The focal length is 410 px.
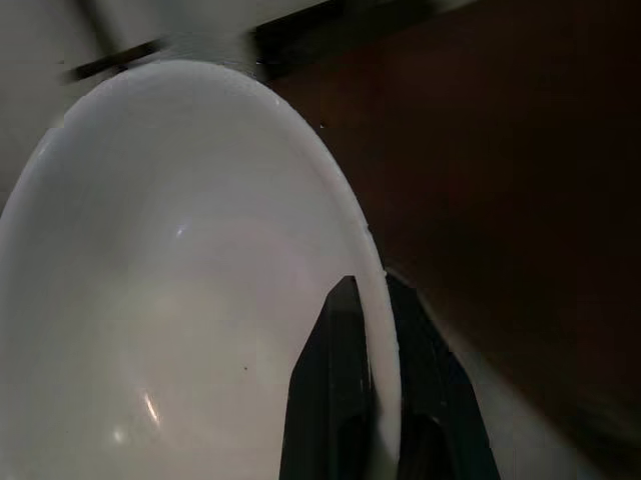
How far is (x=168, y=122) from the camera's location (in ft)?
0.377

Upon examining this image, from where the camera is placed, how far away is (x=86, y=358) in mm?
141

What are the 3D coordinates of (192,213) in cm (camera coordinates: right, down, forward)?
(-4.2, -0.7, 13.3)

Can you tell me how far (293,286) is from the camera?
4.56 inches

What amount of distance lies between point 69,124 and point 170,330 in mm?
72

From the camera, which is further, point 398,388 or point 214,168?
point 214,168

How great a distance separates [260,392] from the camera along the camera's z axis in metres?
0.123

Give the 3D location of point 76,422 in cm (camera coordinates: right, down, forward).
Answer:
(-8.2, 6.3, 13.5)

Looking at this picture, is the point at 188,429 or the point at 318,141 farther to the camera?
the point at 188,429

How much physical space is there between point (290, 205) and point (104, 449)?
0.102m

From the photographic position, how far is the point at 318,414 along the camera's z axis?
64mm

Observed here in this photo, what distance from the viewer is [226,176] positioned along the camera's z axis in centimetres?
12.0

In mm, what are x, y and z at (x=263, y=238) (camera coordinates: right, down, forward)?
(-17, 1, 121)

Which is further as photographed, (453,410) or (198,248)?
(198,248)

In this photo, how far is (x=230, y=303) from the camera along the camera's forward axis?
129mm

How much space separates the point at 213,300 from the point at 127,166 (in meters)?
0.051

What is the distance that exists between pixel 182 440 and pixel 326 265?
77 mm

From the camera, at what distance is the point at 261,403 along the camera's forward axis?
0.122 metres

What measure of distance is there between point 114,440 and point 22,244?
71 millimetres

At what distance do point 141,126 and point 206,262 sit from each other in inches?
1.80

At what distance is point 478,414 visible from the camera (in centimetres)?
6.5
